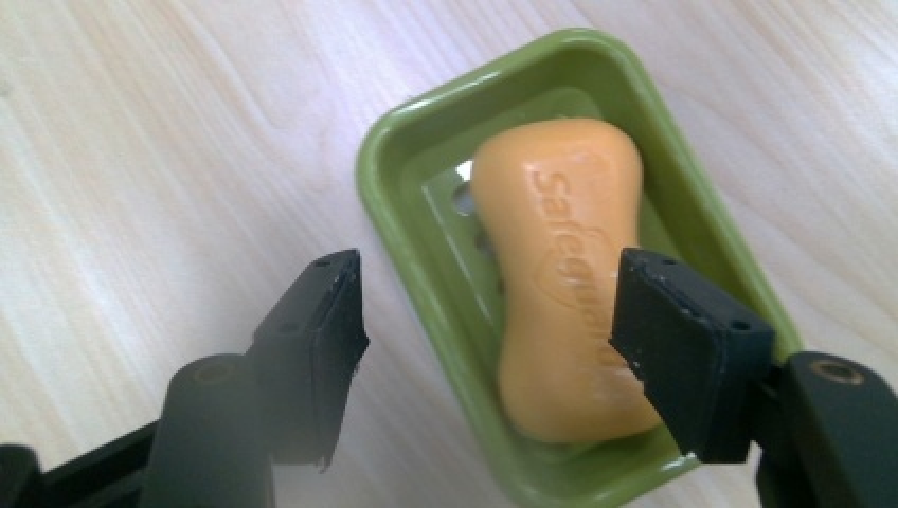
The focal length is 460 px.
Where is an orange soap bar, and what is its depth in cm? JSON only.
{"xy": [555, 174], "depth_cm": 12.7}
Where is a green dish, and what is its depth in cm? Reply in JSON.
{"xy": [575, 75], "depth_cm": 14.9}
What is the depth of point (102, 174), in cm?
17.7
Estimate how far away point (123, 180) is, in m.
0.176
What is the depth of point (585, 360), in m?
0.122
